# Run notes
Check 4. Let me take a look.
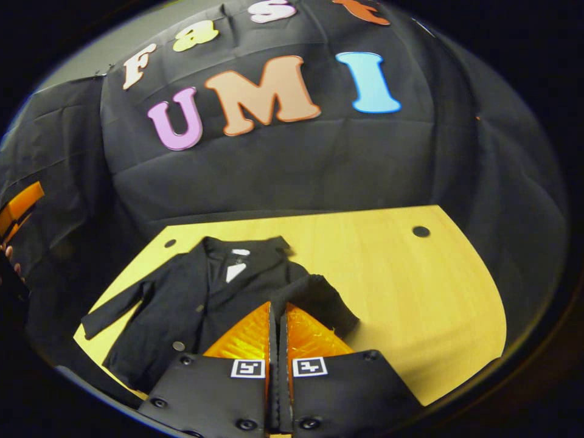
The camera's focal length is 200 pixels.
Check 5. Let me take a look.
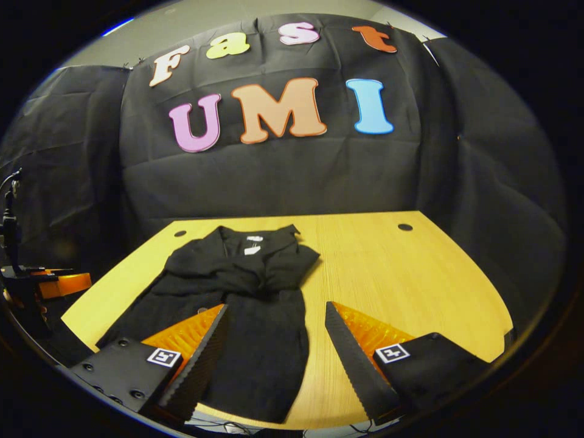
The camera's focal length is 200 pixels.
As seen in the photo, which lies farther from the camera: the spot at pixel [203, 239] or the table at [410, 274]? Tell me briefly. The spot at pixel [203, 239] is deeper.
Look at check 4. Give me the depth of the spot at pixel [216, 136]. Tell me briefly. Roughly 63.8 centimetres.
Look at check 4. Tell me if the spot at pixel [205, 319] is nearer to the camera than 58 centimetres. Yes.
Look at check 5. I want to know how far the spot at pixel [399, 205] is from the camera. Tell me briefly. The depth is 79.4 centimetres.
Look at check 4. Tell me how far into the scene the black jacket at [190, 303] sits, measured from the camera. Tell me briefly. Looks like 35.6 centimetres.
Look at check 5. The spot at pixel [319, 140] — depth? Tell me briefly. Somewhere near 73.7 centimetres.
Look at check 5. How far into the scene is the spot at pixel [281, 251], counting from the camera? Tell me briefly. Close to 49.8 centimetres.
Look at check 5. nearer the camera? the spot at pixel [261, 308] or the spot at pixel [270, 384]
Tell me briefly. Should be the spot at pixel [270, 384].
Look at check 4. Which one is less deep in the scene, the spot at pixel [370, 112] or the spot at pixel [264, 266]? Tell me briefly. The spot at pixel [264, 266].
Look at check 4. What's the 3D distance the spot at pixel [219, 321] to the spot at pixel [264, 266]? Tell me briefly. Roughly 17.1 centimetres.
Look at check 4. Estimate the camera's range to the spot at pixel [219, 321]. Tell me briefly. I'd estimate 31.4 centimetres.
